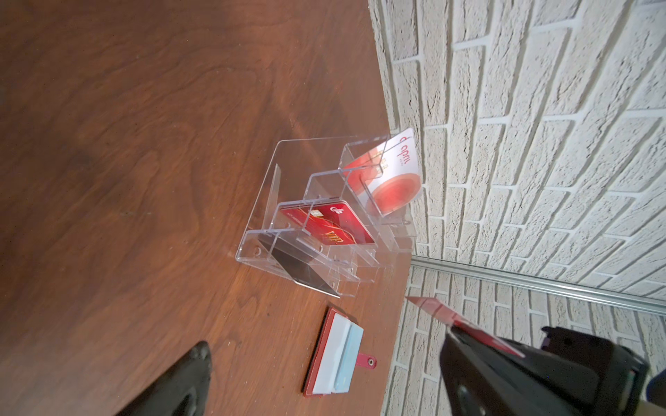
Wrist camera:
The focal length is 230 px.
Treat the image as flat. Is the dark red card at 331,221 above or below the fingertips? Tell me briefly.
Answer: The dark red card at 331,221 appears above the fingertips in the image.
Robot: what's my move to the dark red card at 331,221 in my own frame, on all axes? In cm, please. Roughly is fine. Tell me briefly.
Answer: Move 1 cm to the right, 0 cm up and 10 cm forward.
